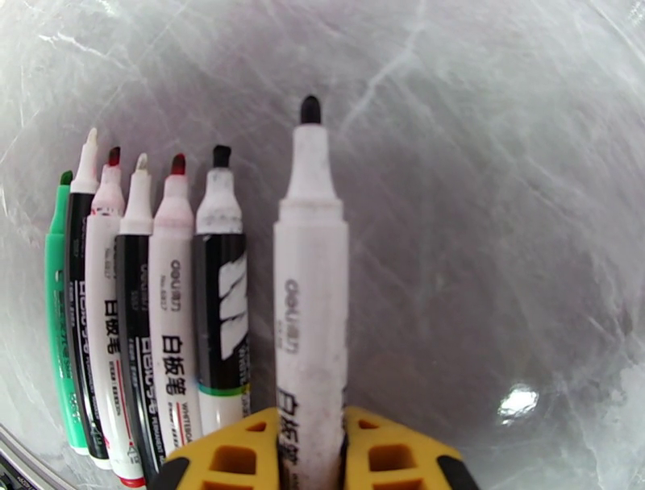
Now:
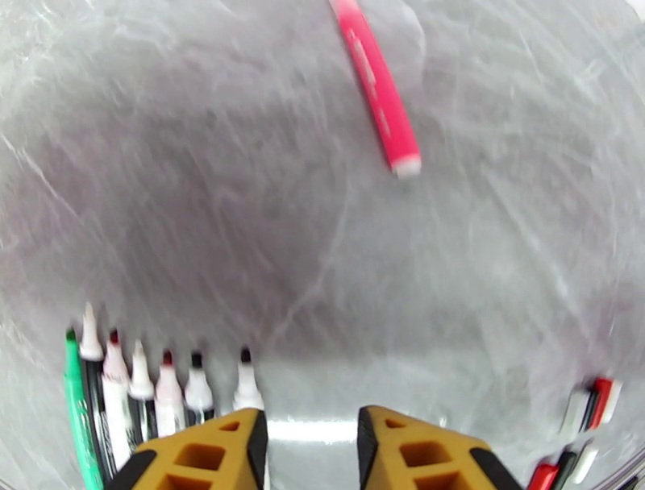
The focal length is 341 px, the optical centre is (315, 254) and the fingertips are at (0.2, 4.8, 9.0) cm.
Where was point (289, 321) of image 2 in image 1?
[370, 95]
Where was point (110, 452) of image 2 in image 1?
[86, 348]
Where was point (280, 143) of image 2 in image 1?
out of view
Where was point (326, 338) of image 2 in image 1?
[427, 116]
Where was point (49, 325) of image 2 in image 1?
[50, 187]
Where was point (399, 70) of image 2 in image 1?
out of view
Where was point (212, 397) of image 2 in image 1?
[240, 216]
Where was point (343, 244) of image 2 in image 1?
[431, 10]
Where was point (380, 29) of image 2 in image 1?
out of view
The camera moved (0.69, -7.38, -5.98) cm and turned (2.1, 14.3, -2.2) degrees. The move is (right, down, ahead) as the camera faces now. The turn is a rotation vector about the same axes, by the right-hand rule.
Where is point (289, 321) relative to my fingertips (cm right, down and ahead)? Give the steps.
Same point in image 1: (370, 95)
Lens distortion: small
Corrected for the turn = (370, 95) rotated by (-2.1, -14.3, 2.2) degrees = (290, 112)
Parallax in y = 112 - 321 = -209 px
Pixels from centre = 112 - 254 = -142 px
Depth = (focal length * move down - pixels from centre * move ahead) / parallax = (341 * (-7.38) - (-142) * (-5.98)) / (-209) = (-2516.58 - 849.16) / (-209) = -3365.74 / (-209) = 16.1 cm
Right of the camera = (x - centre x) * depth / focal length = (289 - 315) * 16.1 / 341 = -1.2 cm
Down from the camera = (y - centre y) * depth / focal length = (321 - 254) * 16.1 / 341 = 3.2 cm
Offset = (right, down, depth) - fingertips = (-1.2, 3.2, 16.1) - (0.2, 4.8, 9.0) = (-1.4, -1.6, 7.1) cm
Would closing now pinch that exact spot? no
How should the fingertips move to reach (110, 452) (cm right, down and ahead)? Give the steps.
Same point in image 1: (86, 348)
Lens distortion: too large to triangulate
Depth: about 13.1 cm
Right of the camera: about -11.1 cm
Down from the camera: about 10.7 cm
Offset = (right, down, depth) - fingertips = (-11.1, 10.7, 13.1) - (0.2, 4.8, 9.0) = (-11.3, 5.9, 4.1) cm
Would closing now pinch that exact spot? no
